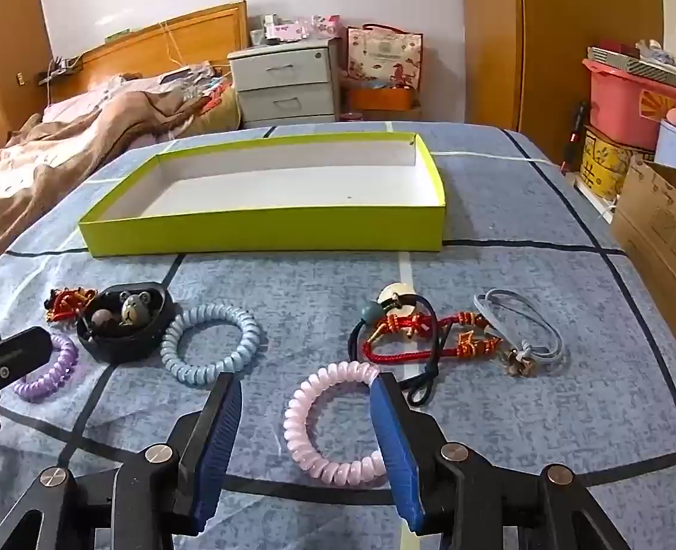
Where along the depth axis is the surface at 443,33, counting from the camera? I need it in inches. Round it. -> 56 inches
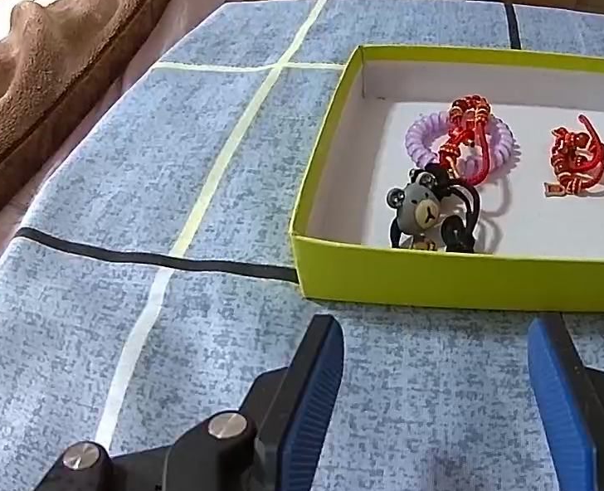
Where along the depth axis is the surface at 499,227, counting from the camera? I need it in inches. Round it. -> 8 inches
